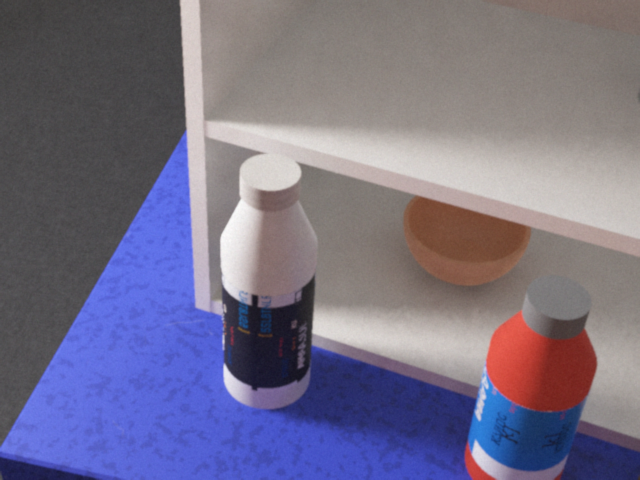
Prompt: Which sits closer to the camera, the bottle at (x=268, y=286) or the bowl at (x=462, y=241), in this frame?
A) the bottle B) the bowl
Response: A

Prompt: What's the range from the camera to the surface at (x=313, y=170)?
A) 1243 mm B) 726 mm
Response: B

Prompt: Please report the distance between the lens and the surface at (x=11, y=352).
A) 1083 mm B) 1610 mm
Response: B

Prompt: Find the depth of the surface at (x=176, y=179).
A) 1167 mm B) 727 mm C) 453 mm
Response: B

